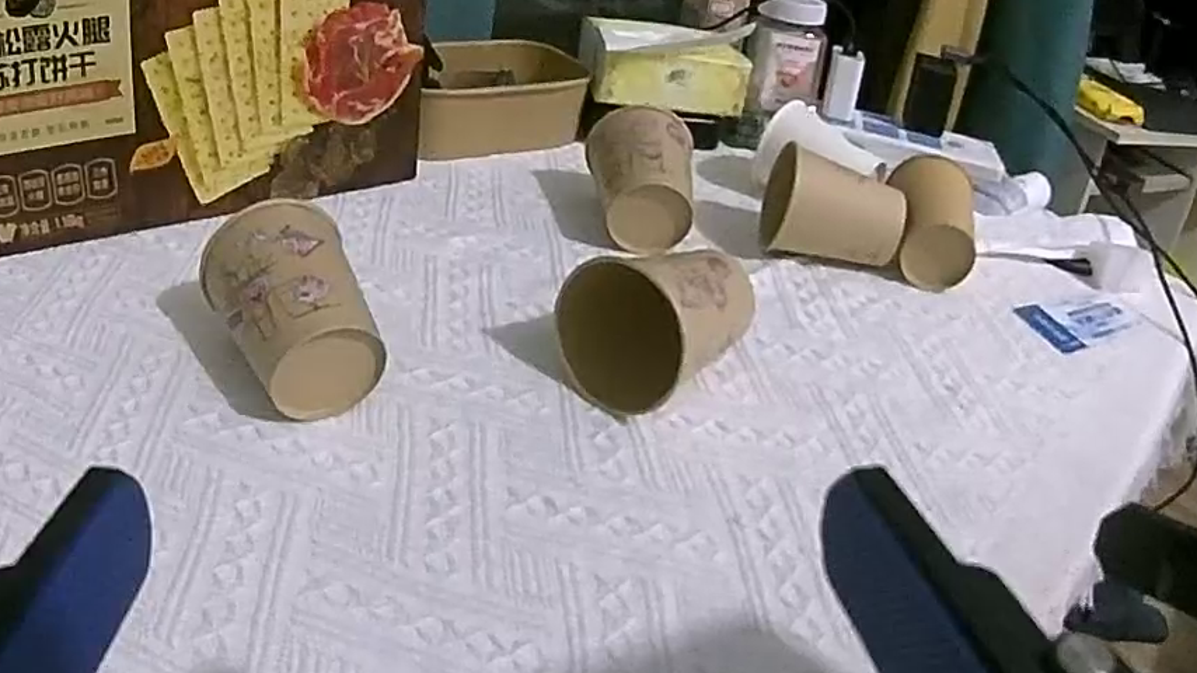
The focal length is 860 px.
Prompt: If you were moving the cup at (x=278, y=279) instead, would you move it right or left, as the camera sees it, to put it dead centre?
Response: Right.

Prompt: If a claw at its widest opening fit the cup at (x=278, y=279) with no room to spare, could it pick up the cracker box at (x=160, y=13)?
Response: No.

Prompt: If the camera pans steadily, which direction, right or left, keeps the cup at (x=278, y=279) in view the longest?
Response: Left.

